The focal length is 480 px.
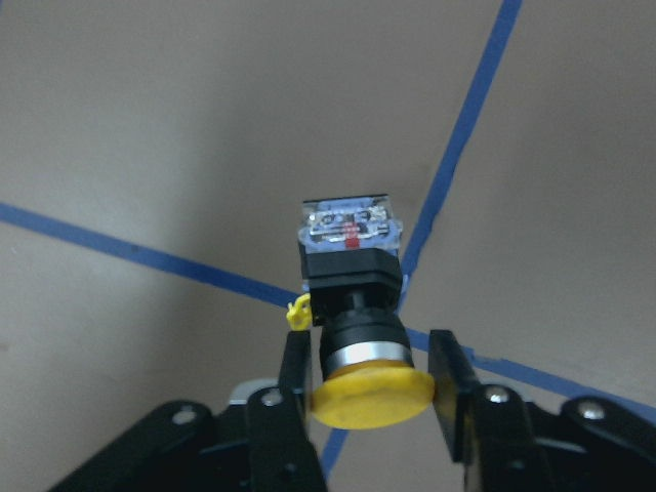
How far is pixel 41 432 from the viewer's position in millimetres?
259

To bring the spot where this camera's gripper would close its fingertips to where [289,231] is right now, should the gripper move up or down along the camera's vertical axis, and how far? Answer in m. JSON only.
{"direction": "up", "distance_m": 0.046}

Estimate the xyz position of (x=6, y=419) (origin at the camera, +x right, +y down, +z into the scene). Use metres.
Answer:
(-0.179, 0.095, 0.258)

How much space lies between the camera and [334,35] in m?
0.245

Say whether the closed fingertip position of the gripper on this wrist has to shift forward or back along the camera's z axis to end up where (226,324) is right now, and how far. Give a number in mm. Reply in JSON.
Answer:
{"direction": "forward", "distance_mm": 96}

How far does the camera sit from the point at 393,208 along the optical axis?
0.825 feet

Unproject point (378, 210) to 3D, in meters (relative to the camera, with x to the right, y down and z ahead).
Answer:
(0.015, -0.012, 0.167)

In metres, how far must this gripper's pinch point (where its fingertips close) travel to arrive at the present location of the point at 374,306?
0.022

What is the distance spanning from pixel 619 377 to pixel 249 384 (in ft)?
0.746

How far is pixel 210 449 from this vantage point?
102 mm

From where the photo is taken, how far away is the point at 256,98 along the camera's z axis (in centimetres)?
24.7

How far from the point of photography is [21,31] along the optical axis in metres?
0.243

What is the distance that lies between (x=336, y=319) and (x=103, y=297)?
0.164m

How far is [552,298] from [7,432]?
0.304m

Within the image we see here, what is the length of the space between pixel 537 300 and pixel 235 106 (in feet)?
0.622

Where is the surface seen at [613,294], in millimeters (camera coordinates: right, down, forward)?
(149, 27, 257)

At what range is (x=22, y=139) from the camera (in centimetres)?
24.7

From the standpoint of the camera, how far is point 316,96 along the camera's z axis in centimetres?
24.7

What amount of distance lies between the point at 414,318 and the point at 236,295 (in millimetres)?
96

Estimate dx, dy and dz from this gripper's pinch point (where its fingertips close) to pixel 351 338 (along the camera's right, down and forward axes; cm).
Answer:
(-0.7, -1.2, -2.1)

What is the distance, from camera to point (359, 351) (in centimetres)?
13.4

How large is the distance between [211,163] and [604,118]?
0.676 feet
